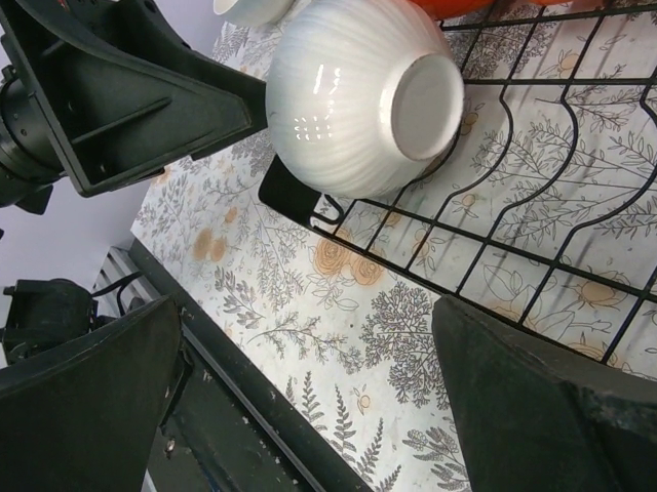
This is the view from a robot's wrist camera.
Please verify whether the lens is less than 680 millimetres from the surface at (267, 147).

Yes.

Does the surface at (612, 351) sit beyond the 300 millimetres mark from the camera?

No.

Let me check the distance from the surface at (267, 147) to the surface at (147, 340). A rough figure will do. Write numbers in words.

Three hundred seventy-six millimetres.

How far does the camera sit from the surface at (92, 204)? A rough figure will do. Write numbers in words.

Seven hundred five millimetres.

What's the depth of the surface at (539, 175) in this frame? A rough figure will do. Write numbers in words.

Two hundred forty-eight millimetres.

